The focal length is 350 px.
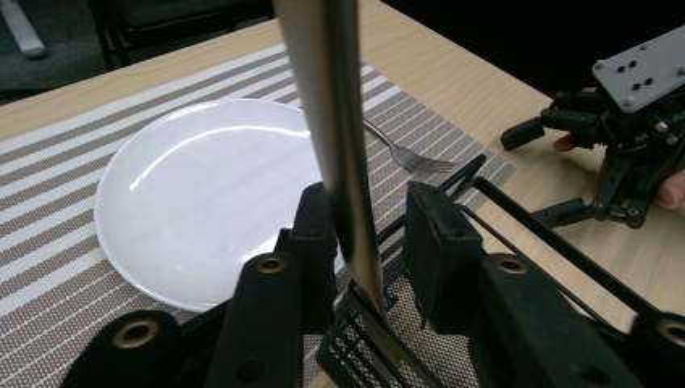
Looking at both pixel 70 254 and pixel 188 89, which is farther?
pixel 188 89

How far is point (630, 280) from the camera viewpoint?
0.29 meters

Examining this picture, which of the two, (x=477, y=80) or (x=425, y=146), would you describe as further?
(x=477, y=80)

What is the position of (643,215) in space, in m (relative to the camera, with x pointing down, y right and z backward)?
(0.016, 0.224, -0.258)

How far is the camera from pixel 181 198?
0.881ft

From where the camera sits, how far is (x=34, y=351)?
0.20 metres

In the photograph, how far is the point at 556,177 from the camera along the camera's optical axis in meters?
0.35

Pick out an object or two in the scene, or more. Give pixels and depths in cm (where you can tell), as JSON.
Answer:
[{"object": "shiny metal handle", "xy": [331, 122]}, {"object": "plate", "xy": [201, 194], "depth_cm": 27.3}, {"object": "fork", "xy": [404, 152], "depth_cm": 33.7}]

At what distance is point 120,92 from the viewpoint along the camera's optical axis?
0.34 meters

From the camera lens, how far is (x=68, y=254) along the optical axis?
0.23 m

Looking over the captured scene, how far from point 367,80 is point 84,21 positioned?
1.68m

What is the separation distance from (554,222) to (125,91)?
410 millimetres

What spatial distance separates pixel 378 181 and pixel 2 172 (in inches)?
11.67

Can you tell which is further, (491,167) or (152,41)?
(152,41)

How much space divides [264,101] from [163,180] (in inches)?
4.47

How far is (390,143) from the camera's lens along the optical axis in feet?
1.12

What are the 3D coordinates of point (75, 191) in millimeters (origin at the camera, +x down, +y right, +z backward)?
(-2, -204, -265)

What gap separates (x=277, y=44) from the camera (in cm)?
42.6
